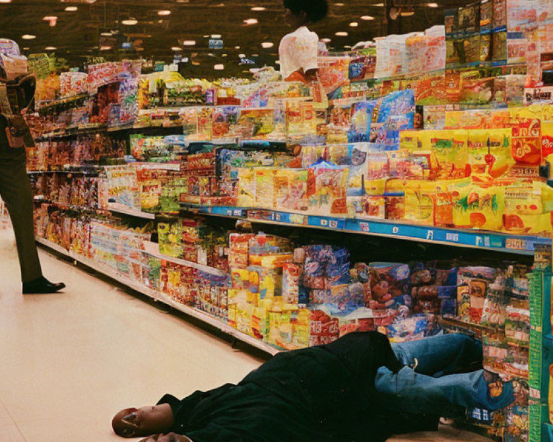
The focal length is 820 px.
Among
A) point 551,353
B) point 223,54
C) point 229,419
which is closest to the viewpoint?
point 551,353

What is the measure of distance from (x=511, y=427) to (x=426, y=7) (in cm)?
371

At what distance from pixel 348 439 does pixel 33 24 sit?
9.50 meters

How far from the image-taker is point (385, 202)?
371cm

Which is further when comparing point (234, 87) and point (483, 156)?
point (234, 87)

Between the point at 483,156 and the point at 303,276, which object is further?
the point at 303,276

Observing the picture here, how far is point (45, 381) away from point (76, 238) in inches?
189

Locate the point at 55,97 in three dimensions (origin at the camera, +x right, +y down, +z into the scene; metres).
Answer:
(-2.66, -1.48, 9.94)

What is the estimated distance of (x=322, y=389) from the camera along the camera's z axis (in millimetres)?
3309

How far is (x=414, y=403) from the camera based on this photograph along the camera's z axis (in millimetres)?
3244

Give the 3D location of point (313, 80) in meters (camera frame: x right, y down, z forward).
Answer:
(0.23, -0.87, 5.06)

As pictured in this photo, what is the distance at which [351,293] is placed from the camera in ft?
13.4

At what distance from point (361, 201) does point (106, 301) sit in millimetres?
3502

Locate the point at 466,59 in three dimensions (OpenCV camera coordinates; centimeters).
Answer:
(88, -75, 379)

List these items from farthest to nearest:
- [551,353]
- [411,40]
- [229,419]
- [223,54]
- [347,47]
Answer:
[223,54] → [347,47] → [411,40] → [229,419] → [551,353]

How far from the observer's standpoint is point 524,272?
309cm

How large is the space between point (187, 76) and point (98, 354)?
12.5ft

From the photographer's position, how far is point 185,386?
4.16 m

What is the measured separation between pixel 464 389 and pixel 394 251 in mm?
1240

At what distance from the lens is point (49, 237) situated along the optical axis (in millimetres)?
10447

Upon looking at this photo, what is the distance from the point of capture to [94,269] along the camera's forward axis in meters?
8.67

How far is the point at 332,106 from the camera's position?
4752 mm

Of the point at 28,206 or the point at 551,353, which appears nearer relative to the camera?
the point at 551,353
